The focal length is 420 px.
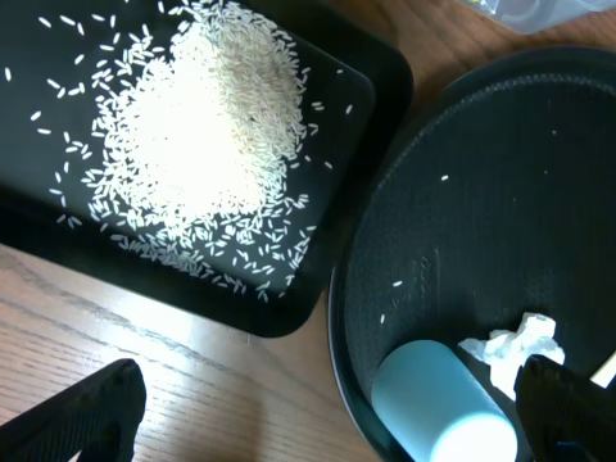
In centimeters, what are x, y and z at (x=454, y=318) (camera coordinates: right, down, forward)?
(11.3, 6.7, 31.2)

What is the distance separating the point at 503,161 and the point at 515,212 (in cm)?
4.1

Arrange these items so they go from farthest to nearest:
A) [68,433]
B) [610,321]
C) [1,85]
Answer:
1. [610,321]
2. [1,85]
3. [68,433]

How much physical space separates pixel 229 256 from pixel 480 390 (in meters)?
0.184

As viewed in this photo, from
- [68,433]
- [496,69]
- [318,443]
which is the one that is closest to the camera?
[68,433]

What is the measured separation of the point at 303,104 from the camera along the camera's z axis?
0.269 meters

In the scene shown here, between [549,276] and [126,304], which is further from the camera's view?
[549,276]

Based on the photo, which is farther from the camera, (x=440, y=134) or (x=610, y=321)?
(x=610, y=321)

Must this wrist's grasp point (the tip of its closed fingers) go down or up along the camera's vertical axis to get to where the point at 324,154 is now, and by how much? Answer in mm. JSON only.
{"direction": "up", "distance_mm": 84}

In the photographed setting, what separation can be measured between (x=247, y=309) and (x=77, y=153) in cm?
13.8

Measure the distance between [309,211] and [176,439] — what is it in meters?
0.184

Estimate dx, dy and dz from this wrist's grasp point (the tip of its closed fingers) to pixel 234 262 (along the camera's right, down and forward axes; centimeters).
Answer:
(-5.3, -1.3, 18.3)

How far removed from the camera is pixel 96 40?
244mm

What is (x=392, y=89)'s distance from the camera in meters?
0.259

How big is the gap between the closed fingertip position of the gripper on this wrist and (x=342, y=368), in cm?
20.3

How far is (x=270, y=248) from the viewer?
280mm

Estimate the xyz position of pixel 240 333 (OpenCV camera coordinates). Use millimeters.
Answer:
(-46, 70, 289)

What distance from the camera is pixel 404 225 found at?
29.2cm

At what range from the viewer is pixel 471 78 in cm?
27.1

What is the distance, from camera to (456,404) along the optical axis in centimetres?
24.5

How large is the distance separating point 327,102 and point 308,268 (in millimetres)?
110

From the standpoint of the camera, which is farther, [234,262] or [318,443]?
[318,443]

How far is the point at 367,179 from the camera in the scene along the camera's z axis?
0.260 metres

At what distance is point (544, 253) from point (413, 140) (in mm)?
144

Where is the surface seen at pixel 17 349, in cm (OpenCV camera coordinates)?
(-18.0, 7.4, 26.7)

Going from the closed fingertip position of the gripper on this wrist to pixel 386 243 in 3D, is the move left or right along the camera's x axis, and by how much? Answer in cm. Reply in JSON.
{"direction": "right", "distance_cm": 5.1}

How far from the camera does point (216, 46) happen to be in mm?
253
